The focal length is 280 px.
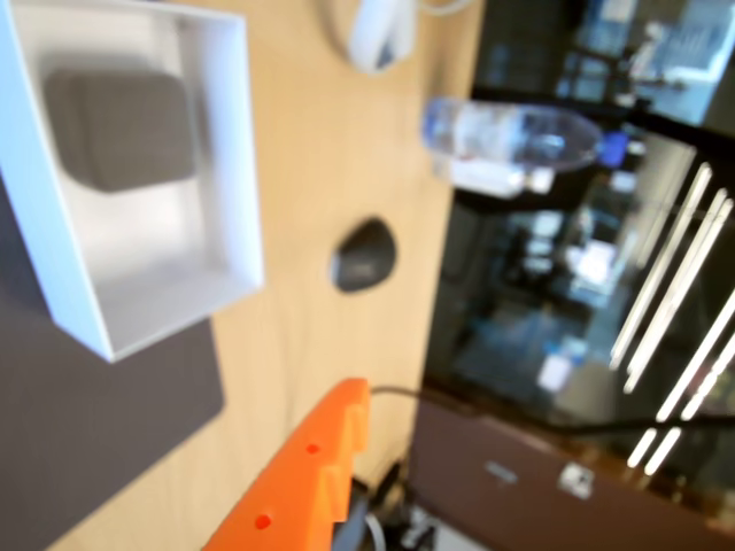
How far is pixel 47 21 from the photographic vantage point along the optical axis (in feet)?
0.536

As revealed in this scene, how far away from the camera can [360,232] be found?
0.433 meters

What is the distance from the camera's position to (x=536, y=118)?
42.0cm

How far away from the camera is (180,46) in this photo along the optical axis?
216 millimetres
